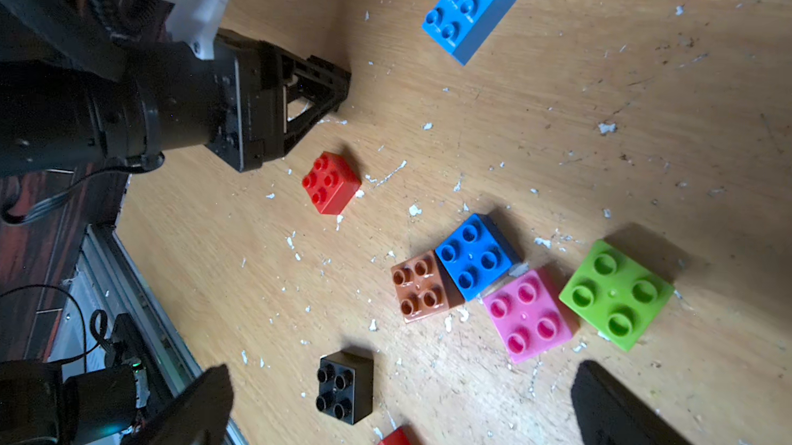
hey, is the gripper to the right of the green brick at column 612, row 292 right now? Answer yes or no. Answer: no
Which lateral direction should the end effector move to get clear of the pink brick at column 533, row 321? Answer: left
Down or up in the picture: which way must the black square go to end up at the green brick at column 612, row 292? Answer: up
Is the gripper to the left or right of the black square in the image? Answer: right
